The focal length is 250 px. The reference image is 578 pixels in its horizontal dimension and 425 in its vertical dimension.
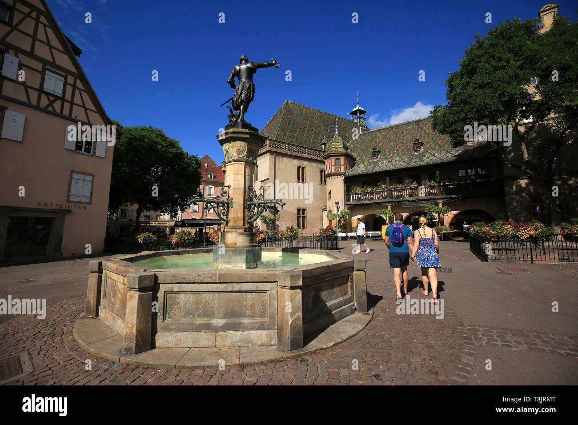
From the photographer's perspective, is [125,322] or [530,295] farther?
[530,295]

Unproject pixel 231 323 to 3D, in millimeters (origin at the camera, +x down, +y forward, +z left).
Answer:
(1560, 3512, 800)

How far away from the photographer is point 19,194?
1408cm

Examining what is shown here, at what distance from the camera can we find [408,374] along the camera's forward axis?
9.57 ft

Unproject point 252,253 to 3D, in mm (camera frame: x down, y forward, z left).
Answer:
(922, 5684, 821)

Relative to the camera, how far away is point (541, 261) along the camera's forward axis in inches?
417

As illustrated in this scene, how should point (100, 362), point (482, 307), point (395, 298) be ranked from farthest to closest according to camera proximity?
1. point (395, 298)
2. point (482, 307)
3. point (100, 362)

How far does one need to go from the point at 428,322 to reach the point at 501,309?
1.90m

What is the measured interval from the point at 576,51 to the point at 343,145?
19.0m

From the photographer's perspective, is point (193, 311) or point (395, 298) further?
point (395, 298)

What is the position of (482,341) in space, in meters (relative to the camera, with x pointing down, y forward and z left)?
(1.93, 3.76, -2.90)

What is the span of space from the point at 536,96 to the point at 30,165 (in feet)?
110

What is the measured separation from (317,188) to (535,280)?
24483 mm

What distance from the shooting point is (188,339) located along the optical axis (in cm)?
346

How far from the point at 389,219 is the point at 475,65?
14.7 meters

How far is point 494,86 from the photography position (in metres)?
16.8

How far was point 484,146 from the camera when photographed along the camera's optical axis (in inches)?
893

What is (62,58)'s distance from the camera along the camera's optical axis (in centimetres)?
1642

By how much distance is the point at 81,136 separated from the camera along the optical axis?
1716cm

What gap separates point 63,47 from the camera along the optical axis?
16.5 m

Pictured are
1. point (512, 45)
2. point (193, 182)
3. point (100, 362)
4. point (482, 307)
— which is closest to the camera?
point (100, 362)

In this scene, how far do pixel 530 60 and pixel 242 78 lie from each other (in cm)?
2129
